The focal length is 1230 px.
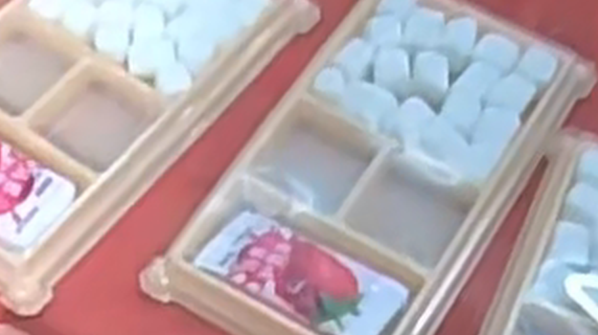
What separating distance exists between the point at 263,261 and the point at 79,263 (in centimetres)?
5.4

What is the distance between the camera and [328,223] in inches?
13.88

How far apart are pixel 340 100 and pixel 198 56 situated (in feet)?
0.153

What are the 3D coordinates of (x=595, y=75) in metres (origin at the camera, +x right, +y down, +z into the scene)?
(0.094, -0.029, 0.389)

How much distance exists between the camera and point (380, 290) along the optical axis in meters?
0.339

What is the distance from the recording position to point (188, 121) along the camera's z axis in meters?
0.377

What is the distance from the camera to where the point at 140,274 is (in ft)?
1.154

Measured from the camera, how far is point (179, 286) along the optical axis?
13.61 inches

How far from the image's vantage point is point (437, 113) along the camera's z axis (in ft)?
1.221

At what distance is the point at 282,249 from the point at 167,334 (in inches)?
1.59

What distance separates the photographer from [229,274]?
0.341 metres

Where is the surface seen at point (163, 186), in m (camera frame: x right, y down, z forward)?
(-0.040, 0.006, 0.368)

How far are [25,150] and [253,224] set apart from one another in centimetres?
7.1

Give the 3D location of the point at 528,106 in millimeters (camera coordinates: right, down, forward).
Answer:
(70, -19, 374)

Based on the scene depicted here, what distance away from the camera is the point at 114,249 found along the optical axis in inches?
14.05

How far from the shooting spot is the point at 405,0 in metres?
0.399

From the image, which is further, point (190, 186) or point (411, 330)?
point (190, 186)

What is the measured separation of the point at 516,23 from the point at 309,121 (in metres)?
0.080

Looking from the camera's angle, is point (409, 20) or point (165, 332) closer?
point (165, 332)

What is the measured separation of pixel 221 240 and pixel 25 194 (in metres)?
0.058
